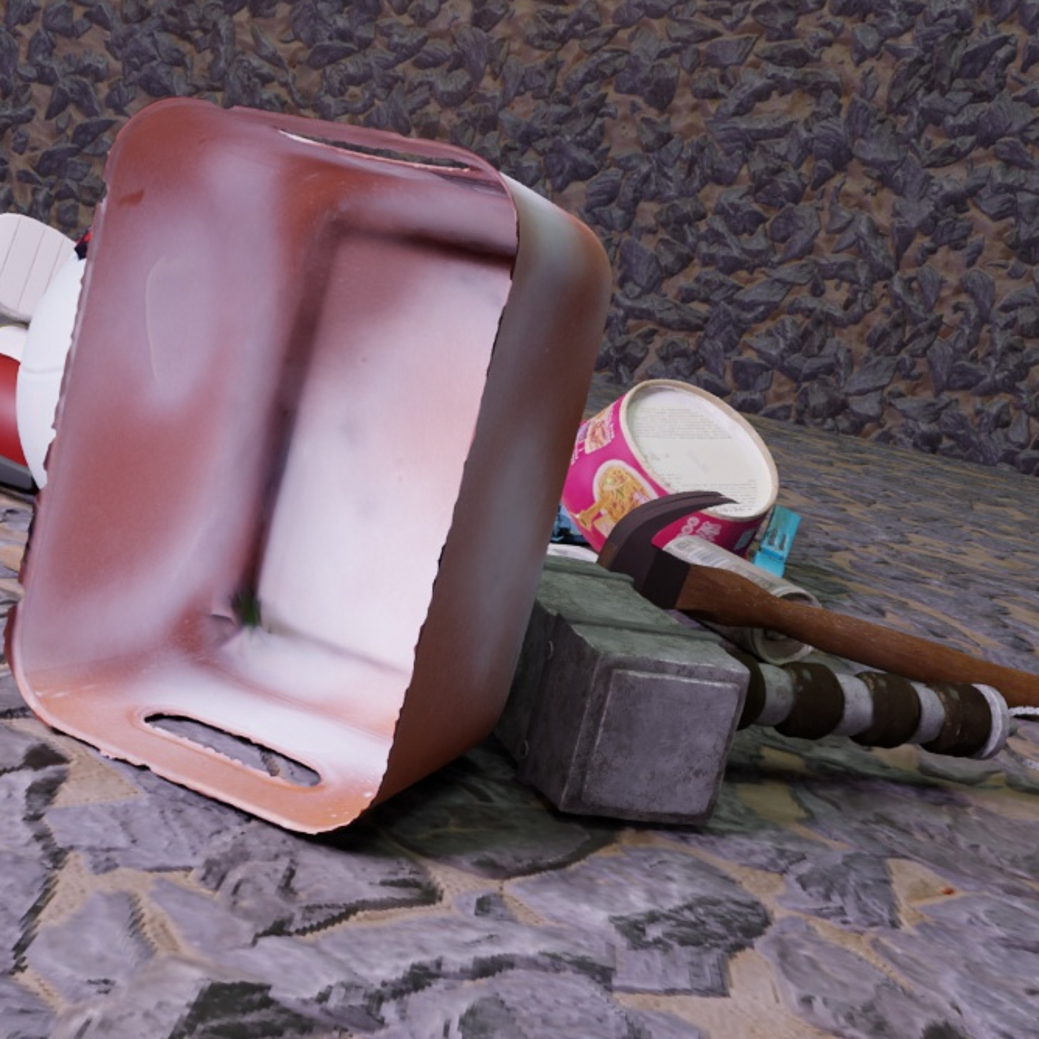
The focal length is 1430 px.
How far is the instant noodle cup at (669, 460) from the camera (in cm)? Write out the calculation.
Opposite edges: (566, 476), (778, 476)
Actual size ≈ 16.5 cm
Apparent size = 778 - 566 = 212 px
Depth = focal length × actual size / apparent size = 1430 × 16.5 / 212 = 111.3 cm
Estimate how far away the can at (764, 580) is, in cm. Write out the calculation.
Opposite edges: (678, 535), (817, 605)
Actual size ≈ 10.8 cm
Apparent size = √((817 - 678)² + (605 - 535)²) = 156 px
Depth = focal length × actual size / apparent size = 1430 × 10.8 / 156 = 99.0 cm
